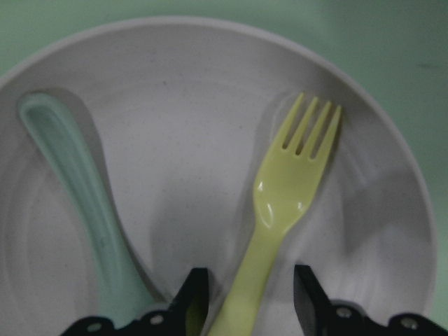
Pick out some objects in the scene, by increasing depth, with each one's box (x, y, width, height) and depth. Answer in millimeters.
white plate: [0, 17, 435, 319]; 134 mm
yellow plastic fork: [209, 93, 133, 243]; 135 mm
teal plastic spoon: [19, 93, 136, 235]; 138 mm

